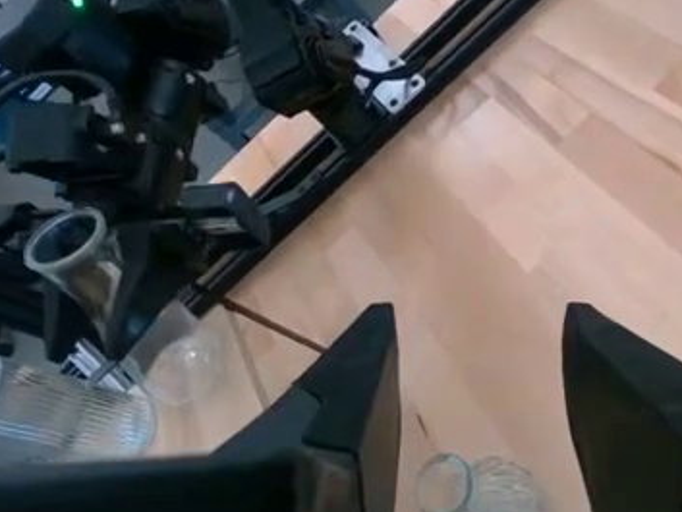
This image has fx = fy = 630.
(1) Seen from the camera, which is farther off, the surface at [294, 435] or the surface at [555, 0]?
Solution: Farther: the surface at [555, 0]
(2) Seen from the camera, which is farther off, the surface at [410, 0] or the surface at [267, 337]?
Solution: Farther: the surface at [410, 0]
(3) Seen from the camera, which is farther off, the surface at [603, 254] or the surface at [298, 172]?
Solution: Farther: the surface at [298, 172]
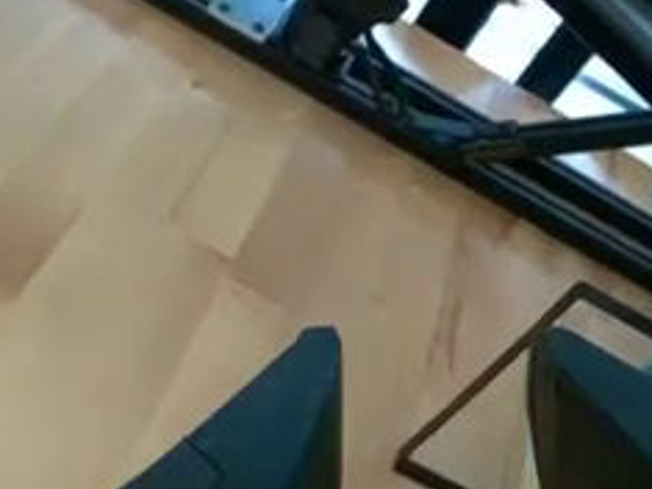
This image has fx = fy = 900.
(4) Seen from the camera, which is farther off, the surface at [536, 37] or the surface at [331, 137]?
Solution: Farther: the surface at [536, 37]
(5) Seen from the camera, which is farther off, the surface at [170, 143] or the surface at [484, 9]?
Solution: Farther: the surface at [484, 9]
(6) Seen from the camera, which is farther off, the surface at [120, 181] or the surface at [123, 29]?
Solution: Farther: the surface at [123, 29]
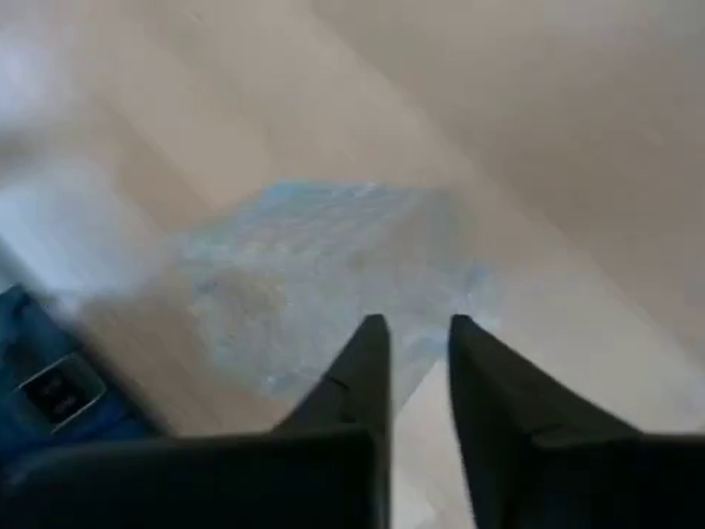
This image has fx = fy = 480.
(7) Seen from the camera, which is farther off, the surface at [444, 37] or the surface at [150, 119]?
Solution: Farther: the surface at [150, 119]
(8) Seen from the camera, which is farther off, the surface at [265, 81] or the surface at [652, 384]?
Solution: Farther: the surface at [265, 81]
